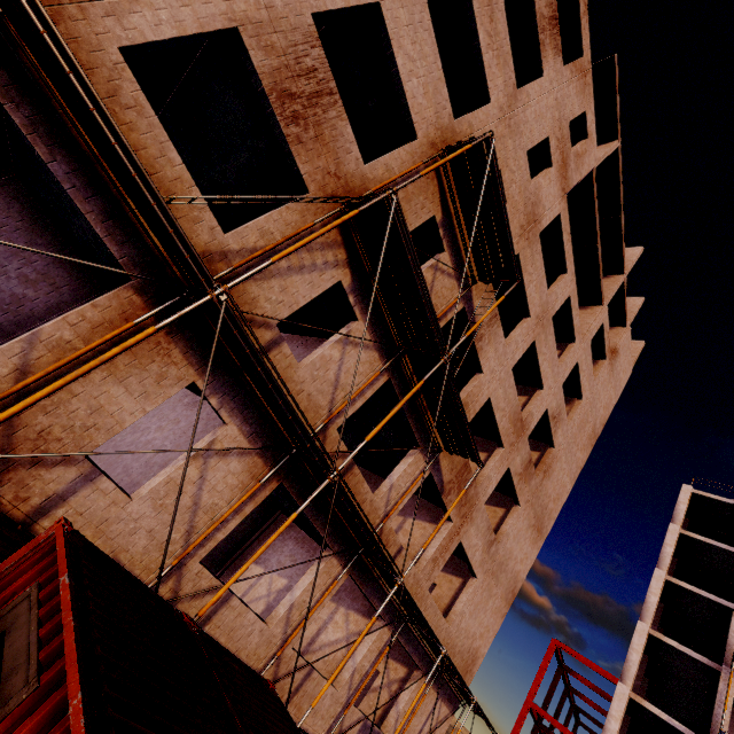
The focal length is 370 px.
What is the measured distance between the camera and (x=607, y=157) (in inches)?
816

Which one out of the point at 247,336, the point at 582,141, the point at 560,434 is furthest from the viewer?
the point at 560,434

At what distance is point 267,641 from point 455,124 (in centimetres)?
1473

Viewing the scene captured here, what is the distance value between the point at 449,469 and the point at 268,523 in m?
9.64

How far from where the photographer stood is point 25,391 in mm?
5352

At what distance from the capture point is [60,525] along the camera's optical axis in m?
4.13

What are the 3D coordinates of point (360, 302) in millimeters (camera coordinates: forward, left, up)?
(9297, 160, 1641)

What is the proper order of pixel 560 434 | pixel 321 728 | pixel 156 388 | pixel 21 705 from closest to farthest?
pixel 21 705, pixel 156 388, pixel 321 728, pixel 560 434

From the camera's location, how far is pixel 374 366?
991 cm

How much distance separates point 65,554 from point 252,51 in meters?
8.38

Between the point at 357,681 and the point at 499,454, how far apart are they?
933 centimetres

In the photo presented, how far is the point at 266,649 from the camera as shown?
8.80 m

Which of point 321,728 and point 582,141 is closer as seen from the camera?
point 321,728

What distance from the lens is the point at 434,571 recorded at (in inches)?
521

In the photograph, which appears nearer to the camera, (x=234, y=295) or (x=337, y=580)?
(x=234, y=295)

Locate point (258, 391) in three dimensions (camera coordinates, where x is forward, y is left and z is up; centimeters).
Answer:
(738, 218, -50)

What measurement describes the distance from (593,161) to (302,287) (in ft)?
58.0

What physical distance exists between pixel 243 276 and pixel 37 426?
3810mm

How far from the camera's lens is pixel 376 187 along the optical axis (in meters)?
8.82

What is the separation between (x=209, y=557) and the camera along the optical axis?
52.3 ft

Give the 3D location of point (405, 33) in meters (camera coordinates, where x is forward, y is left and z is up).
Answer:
(9.10, -0.95, 8.26)

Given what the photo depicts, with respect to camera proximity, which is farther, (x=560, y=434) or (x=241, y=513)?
(x=560, y=434)

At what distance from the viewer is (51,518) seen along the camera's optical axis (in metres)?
5.75
